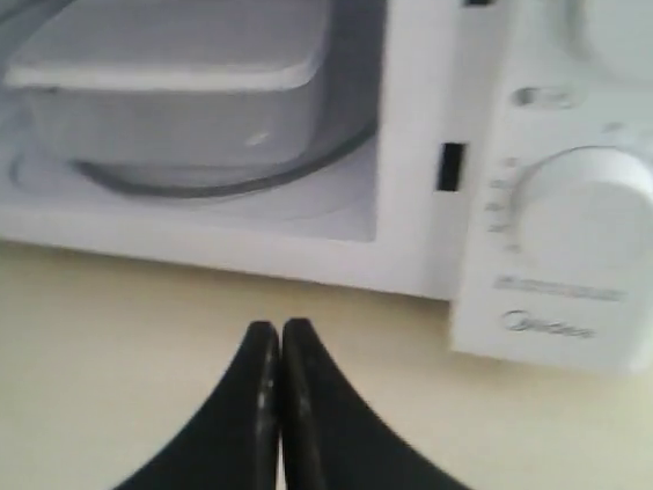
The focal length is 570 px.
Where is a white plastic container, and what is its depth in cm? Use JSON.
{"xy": [173, 55], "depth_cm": 31.3}
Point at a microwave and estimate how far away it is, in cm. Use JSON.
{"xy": [560, 291], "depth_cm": 23.1}
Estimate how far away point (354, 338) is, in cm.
31.2
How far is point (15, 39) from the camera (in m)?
0.42
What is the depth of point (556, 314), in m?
0.24
